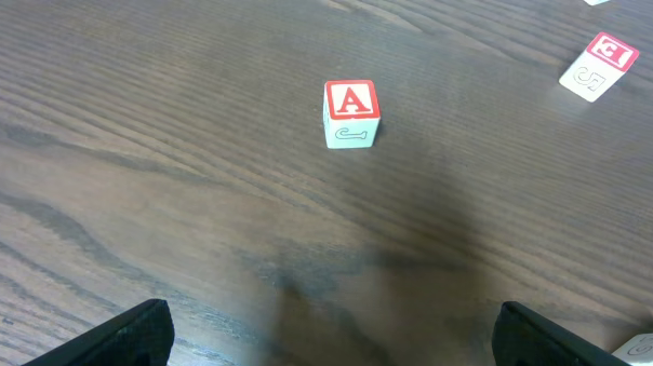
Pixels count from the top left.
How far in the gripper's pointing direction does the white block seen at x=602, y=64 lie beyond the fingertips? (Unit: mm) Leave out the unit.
184
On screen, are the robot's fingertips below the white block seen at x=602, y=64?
yes
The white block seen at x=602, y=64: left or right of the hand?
right
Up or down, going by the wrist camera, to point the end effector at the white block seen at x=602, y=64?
up
